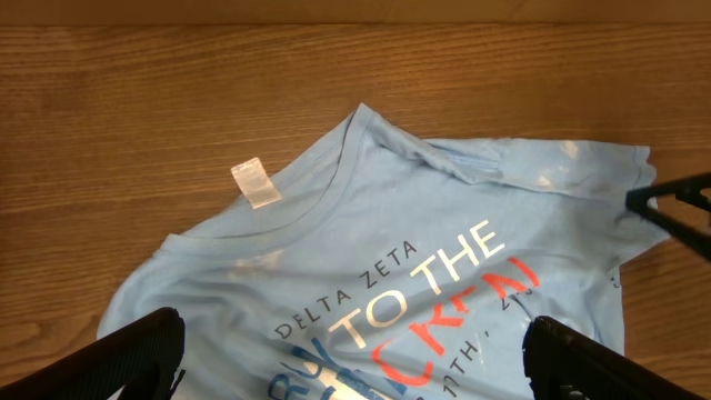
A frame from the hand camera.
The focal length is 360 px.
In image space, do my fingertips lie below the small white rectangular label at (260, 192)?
yes
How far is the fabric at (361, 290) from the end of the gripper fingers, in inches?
about 9.0 in
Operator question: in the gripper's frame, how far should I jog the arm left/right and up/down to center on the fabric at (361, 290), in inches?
right by 0.2 in, down by 5.5 in
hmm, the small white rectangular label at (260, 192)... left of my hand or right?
left
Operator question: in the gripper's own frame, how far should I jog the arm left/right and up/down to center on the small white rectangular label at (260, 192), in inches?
left by 3.3 in, down by 2.5 in
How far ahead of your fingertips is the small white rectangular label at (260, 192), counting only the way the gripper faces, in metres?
about 0.221 m
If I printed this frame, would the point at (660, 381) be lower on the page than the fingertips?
yes
